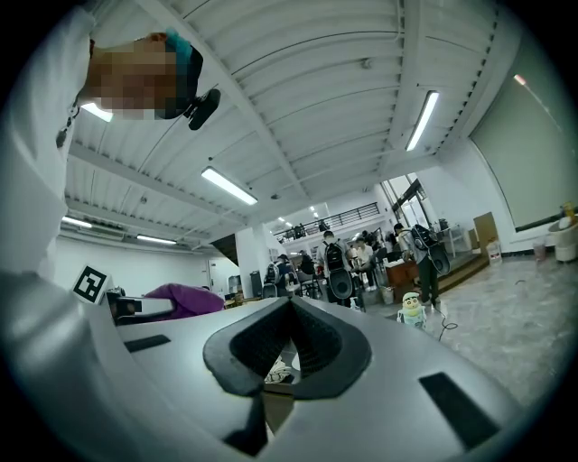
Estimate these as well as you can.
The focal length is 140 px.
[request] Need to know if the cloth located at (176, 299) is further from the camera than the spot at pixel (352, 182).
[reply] nope
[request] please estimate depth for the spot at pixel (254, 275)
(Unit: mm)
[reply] Depth: 3769 mm.
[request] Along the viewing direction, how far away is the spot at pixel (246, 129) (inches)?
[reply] Its depth is about 56.0 in.
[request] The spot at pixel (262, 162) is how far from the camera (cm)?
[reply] It's about 205.5 cm away.
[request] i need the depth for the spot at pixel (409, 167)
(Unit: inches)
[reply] Approximately 100.4 in.
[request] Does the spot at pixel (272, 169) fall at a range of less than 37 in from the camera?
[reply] nope
